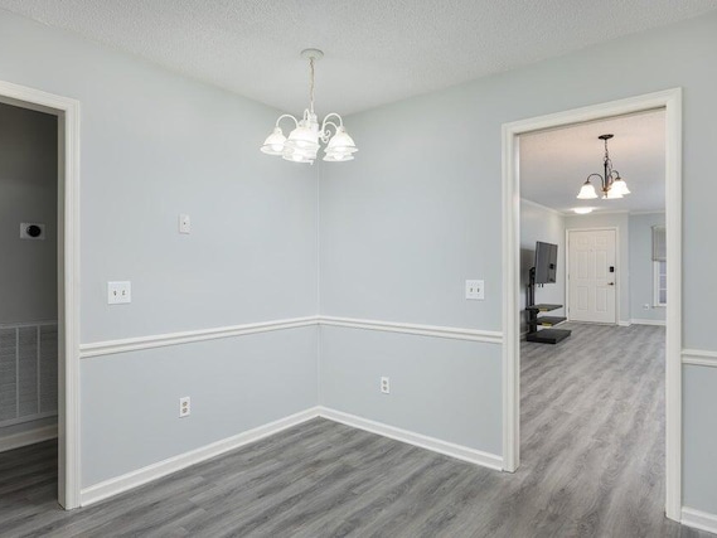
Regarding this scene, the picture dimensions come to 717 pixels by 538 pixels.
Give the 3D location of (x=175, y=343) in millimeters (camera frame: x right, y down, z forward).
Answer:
(-1146, 465, 2748)

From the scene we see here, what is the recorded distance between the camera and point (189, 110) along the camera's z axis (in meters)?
2.83

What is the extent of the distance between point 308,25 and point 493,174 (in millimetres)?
1417

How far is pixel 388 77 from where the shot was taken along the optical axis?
2.87 metres

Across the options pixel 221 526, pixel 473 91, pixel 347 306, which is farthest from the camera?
pixel 347 306

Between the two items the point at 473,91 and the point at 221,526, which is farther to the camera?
the point at 473,91

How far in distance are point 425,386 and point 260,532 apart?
1.47m

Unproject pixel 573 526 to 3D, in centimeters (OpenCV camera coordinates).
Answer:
(107, 127, 223)

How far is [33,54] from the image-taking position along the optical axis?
2.15 meters

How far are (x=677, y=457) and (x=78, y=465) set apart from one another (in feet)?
10.0

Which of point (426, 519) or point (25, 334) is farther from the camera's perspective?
point (25, 334)

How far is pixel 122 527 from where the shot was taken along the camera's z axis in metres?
2.13

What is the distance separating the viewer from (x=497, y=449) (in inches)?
112

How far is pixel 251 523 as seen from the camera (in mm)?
2208

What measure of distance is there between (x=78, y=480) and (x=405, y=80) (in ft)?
9.88

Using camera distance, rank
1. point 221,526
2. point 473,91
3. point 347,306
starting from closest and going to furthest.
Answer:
point 221,526
point 473,91
point 347,306

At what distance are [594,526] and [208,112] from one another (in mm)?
3252

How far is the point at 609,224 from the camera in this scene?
9.89 m

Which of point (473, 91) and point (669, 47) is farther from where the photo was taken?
point (473, 91)

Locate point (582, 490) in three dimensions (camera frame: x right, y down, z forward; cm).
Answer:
(128, 127, 259)

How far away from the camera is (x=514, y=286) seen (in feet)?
9.24

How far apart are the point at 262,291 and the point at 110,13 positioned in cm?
191

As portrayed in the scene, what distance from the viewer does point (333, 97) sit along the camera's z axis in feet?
10.5
